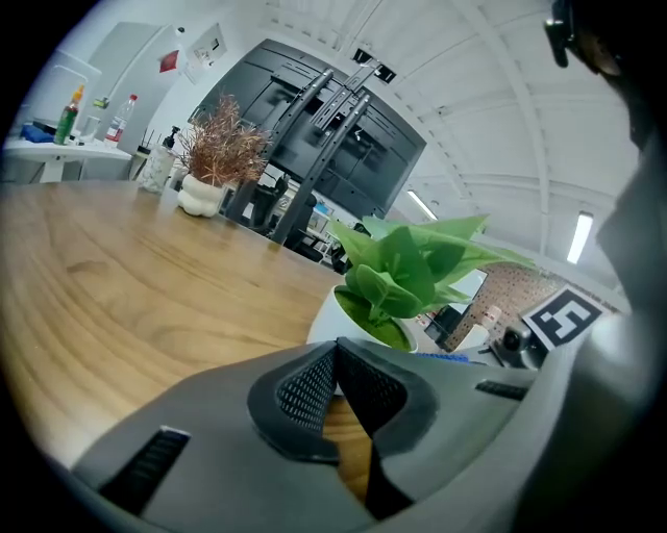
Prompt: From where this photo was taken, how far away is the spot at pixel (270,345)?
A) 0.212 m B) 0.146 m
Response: B

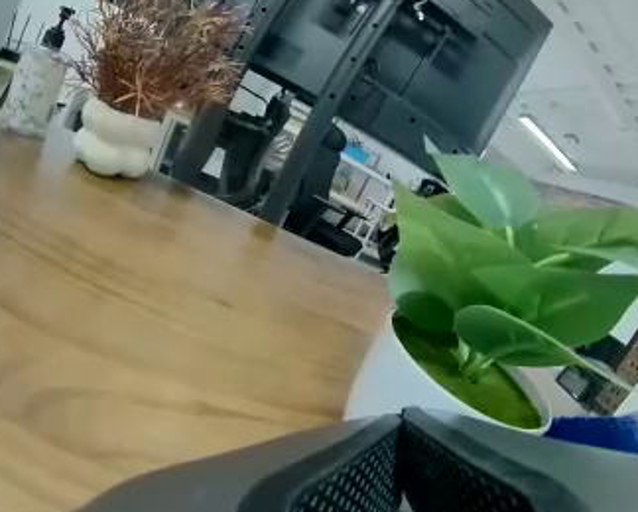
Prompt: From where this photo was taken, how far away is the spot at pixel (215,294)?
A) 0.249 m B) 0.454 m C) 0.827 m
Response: A

